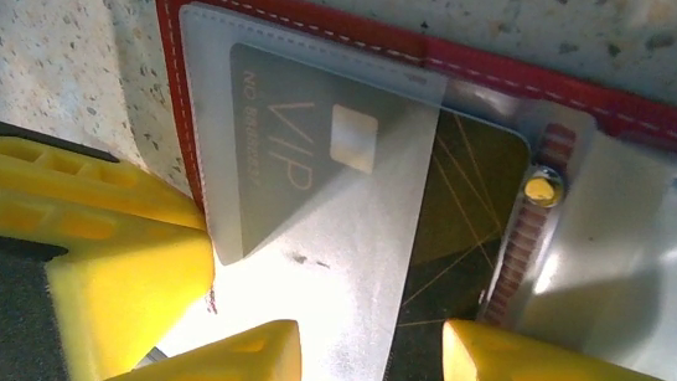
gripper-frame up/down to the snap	1.5 inches up
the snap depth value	2.8 inches
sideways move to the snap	0.9 inches to the right
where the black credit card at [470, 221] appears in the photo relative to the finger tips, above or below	Above
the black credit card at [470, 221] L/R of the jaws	Right
